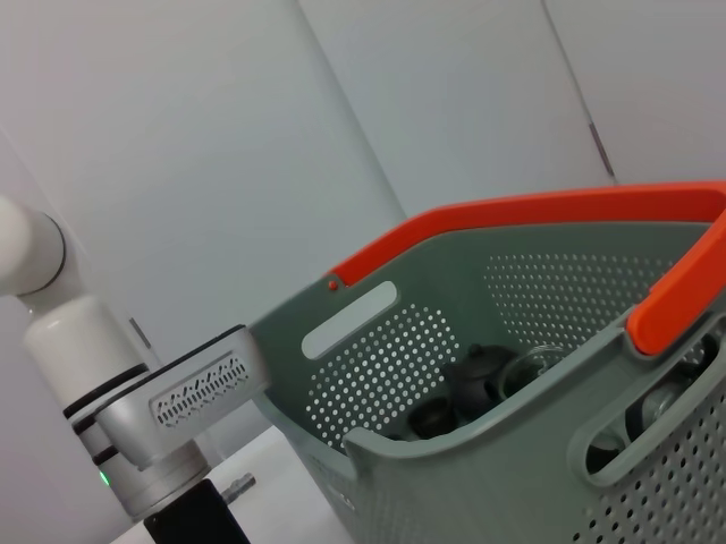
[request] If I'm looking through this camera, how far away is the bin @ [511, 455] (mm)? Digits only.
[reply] 301
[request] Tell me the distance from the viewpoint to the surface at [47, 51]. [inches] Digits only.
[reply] 28.8
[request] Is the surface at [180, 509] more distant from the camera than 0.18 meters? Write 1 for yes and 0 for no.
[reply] 1
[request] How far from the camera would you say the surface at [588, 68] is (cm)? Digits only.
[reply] 50.6
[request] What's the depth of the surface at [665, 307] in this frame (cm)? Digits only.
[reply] 31.6
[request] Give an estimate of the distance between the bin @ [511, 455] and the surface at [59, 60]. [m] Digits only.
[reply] 0.661
